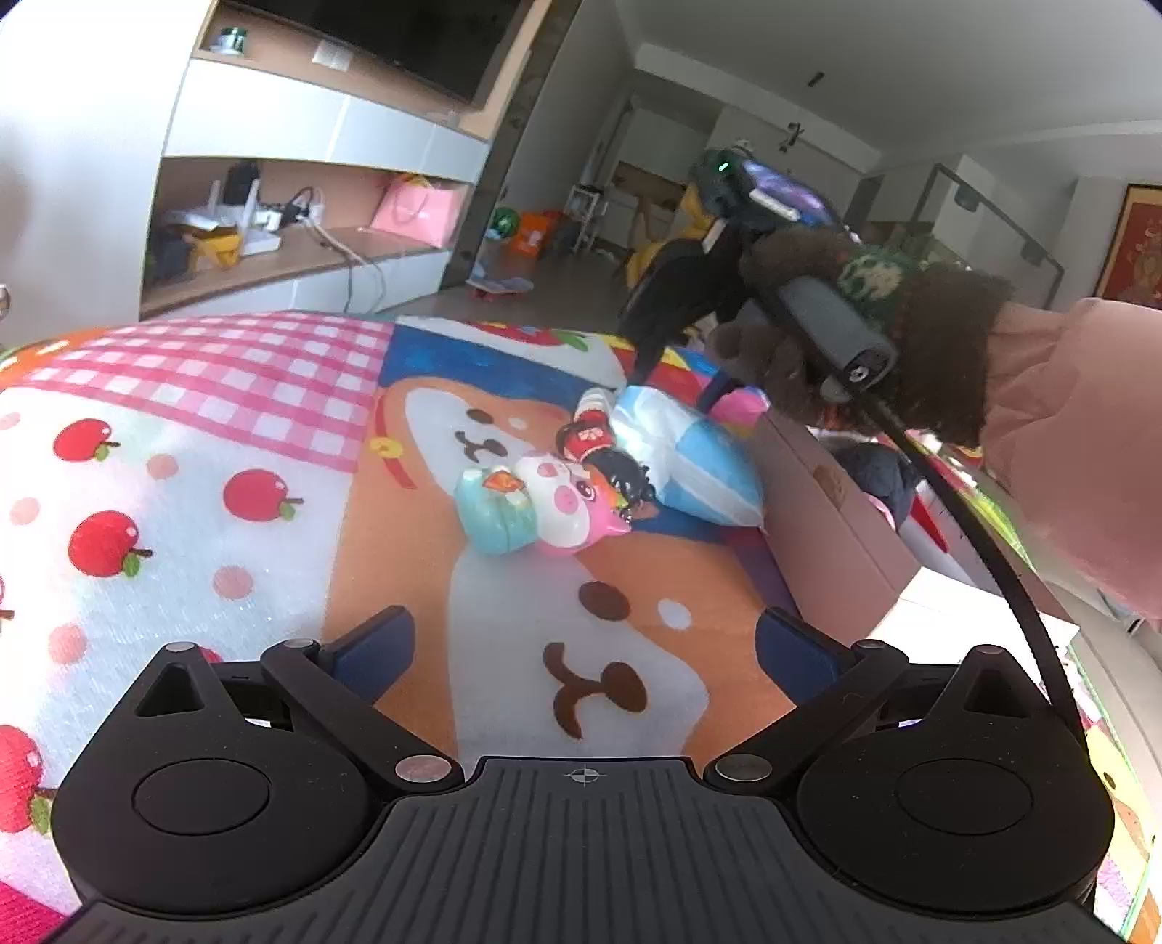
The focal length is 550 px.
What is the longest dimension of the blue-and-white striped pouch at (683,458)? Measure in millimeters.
96 millimeters.
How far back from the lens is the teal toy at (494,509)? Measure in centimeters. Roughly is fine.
20 centimeters.
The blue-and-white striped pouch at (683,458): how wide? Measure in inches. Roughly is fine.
2 inches.
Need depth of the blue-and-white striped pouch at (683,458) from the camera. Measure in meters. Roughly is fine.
0.29 meters.
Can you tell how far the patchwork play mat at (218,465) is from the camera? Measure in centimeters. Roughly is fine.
18 centimeters.
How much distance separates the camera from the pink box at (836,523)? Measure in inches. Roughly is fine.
10 inches.
